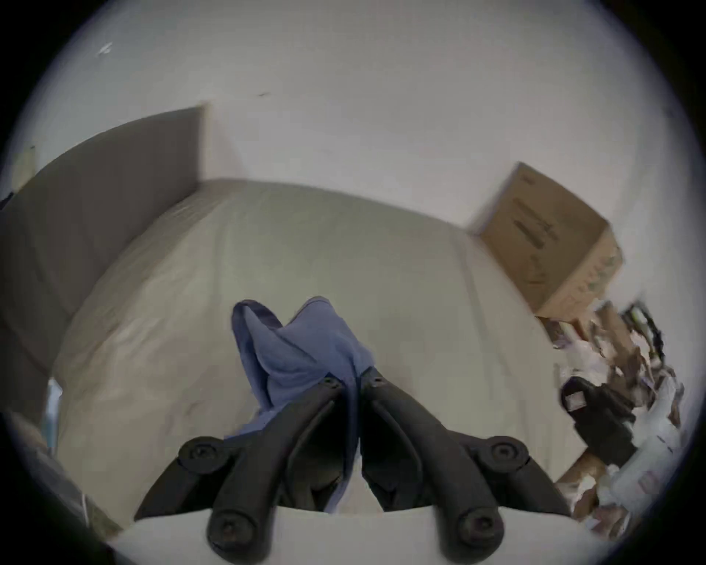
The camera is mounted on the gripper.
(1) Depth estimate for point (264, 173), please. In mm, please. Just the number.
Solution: 788
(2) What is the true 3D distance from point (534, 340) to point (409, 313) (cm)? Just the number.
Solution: 50.5
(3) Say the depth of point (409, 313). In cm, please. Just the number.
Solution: 47.1
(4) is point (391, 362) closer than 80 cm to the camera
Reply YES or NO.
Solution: YES
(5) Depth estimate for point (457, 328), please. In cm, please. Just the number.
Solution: 47.3
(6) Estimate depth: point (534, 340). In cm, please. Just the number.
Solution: 52.2
